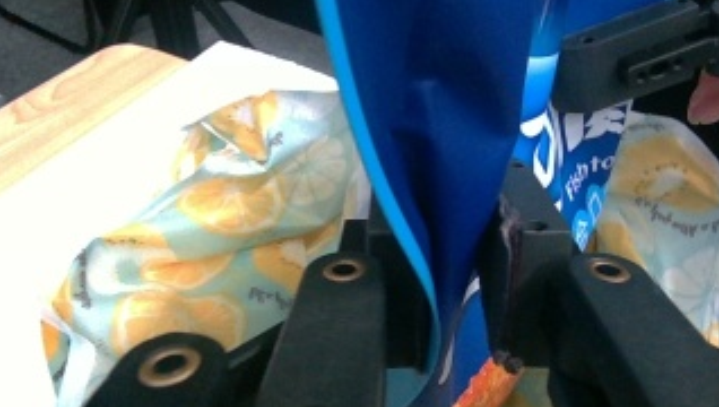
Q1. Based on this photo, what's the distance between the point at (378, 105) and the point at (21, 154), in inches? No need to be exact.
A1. 14 inches

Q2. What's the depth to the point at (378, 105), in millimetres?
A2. 64 millimetres

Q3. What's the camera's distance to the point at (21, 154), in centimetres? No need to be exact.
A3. 33 centimetres

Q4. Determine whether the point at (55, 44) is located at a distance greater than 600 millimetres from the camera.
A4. Yes

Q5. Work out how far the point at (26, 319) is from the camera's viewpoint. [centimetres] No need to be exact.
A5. 24 centimetres

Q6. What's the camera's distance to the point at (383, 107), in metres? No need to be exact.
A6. 0.06 metres

